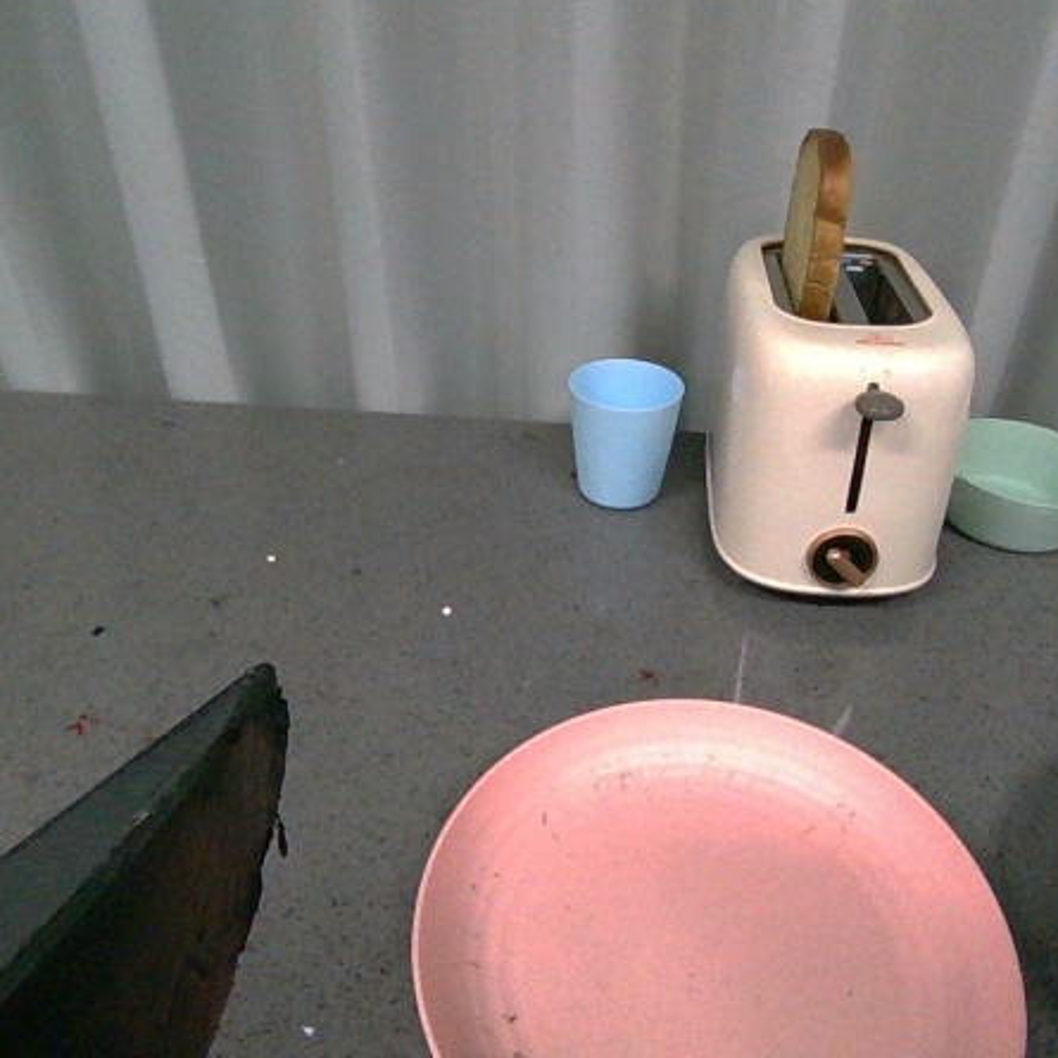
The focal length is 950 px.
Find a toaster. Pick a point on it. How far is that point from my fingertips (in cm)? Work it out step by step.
Where the fingertips would meet: at (671, 701), depth: about 10.2 cm
Toaster: at (838, 455), depth: about 51.2 cm
Forward = object depth - fingertip depth = 51.2 - 10.2 = 41.0 cm
Right of the fingertips: about 12.6 cm
Down from the fingertips: about -4.6 cm
Distance = sqrt(forward^2 + right^2 + down^2) = sqrt(41.0^2 + 12.6^2 + (-4.6)^2) = 43.1 cm
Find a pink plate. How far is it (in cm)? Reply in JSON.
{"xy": [721, 892], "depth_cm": 40.0}
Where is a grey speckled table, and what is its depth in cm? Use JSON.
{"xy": [43, 536], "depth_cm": 60.9}
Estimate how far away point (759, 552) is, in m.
0.559
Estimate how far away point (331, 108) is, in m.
0.640
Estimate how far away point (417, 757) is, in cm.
46.1
